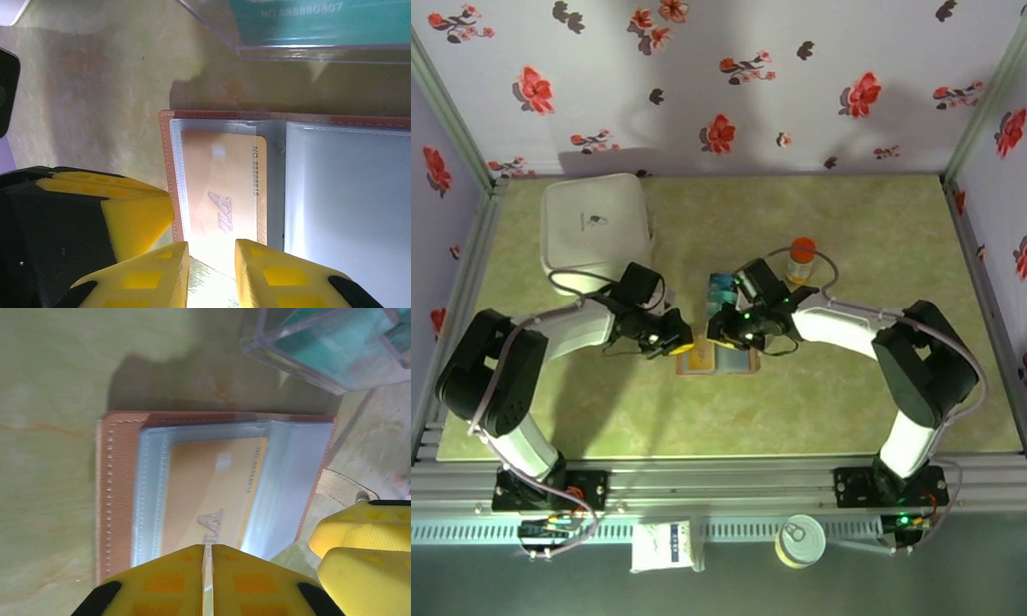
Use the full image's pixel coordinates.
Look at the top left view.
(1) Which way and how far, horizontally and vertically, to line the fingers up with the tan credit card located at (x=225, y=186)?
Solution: I'd say 0.8 centimeters to the right and 0.1 centimeters up.
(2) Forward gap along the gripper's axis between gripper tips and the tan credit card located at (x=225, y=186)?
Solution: 4.4 centimeters or so.
